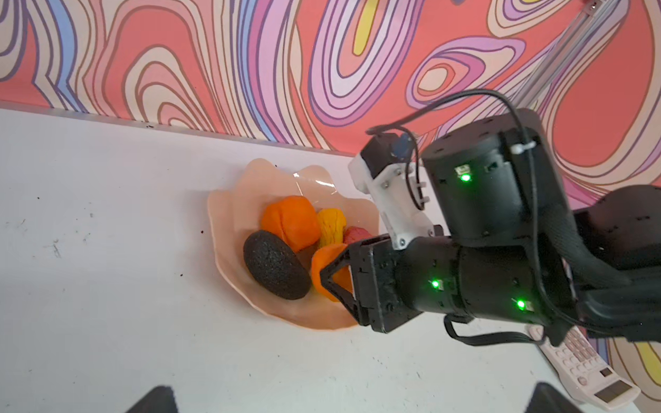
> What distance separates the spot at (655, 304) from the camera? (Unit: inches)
6.5 inches
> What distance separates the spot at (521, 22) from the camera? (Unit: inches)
27.4 inches
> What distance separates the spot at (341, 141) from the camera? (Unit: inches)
29.4 inches
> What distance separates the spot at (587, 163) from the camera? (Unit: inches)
28.0 inches
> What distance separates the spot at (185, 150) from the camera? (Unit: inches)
21.4 inches
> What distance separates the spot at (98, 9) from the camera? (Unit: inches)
18.1 inches
